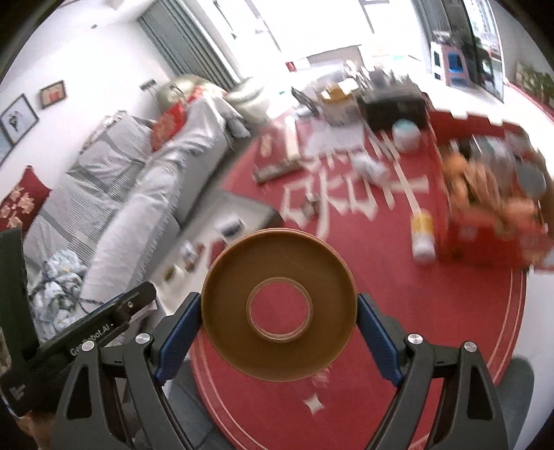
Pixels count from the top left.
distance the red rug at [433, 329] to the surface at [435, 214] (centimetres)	17.6
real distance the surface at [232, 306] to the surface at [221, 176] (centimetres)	166.1
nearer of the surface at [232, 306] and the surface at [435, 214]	surface at [232, 306]
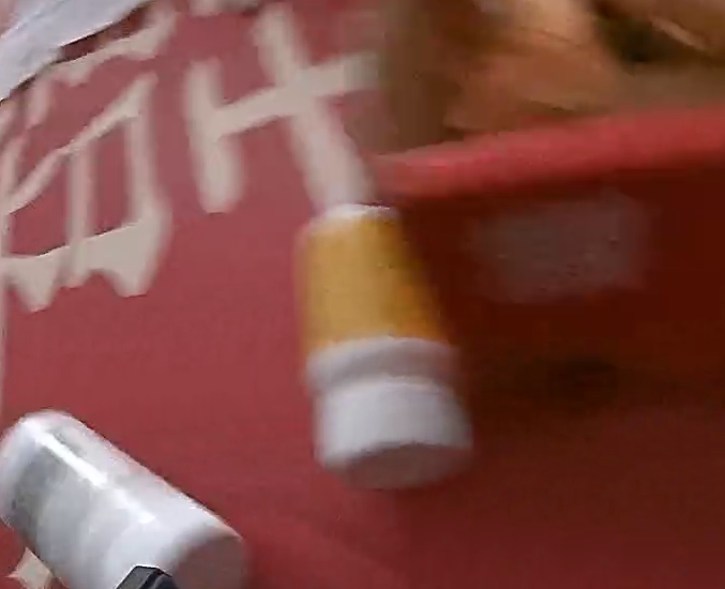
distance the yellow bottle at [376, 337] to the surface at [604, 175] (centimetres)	7.1
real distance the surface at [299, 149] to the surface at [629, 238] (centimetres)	15.3
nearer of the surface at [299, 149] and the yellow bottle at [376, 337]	yellow bottle at [376, 337]
